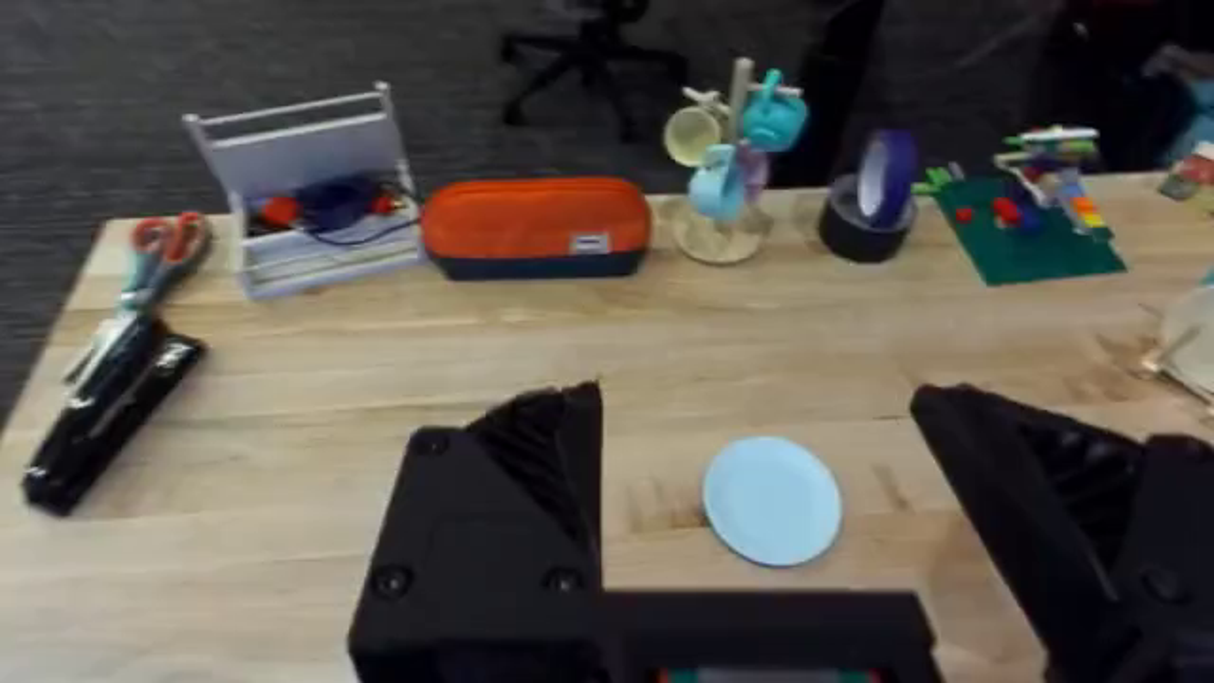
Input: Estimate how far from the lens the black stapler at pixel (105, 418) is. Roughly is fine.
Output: 59 cm.
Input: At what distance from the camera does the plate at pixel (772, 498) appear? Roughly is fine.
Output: 59 cm.
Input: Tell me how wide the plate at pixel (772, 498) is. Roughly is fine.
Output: 12 cm.
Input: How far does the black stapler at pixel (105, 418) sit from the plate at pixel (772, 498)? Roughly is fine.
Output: 58 cm.
